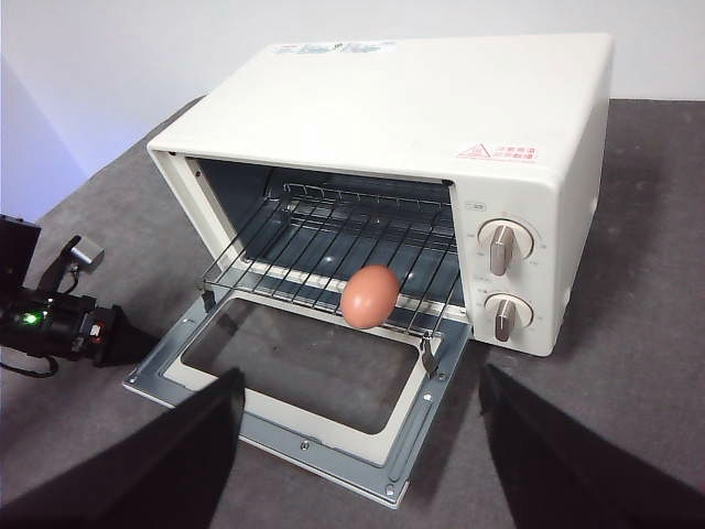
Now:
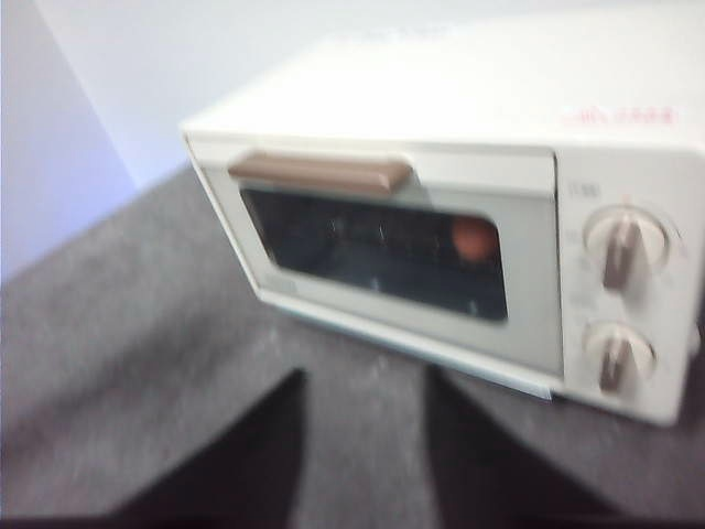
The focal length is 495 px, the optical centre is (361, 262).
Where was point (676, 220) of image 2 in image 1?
[537, 228]
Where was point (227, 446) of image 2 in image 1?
on the gripper
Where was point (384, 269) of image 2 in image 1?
[331, 241]
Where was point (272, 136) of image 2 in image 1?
[229, 152]
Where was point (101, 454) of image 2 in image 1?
[107, 421]
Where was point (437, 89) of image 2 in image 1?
[365, 109]
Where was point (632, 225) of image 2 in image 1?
[509, 231]
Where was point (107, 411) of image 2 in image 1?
[103, 385]
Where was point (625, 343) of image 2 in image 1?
[512, 305]
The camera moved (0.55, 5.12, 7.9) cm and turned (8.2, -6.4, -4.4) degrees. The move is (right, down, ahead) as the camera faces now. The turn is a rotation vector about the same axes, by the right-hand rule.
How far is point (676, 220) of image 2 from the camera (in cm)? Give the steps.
Same point in image 1: (537, 228)
Lens distortion: small
With the camera's turn undone = (537, 228) rotated by (-8.2, 6.4, 4.4) degrees = (602, 316)
Parallax in y = 316 - 220 = 96 px
Pixels from centre = 316 - 262 = 54 px
Depth = (focal length * move down - pixels from centre * move ahead) / parallax = (495 * 5.12 - 54 * 7.9) / 96 = (2534.4 - 426.6) / 96 = 2107.8 / 96 = 22.0 cm
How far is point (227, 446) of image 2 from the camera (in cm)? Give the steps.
Same point in image 1: it moves with the camera, so can't triangulate
Depth by eye ~ 8.4 cm
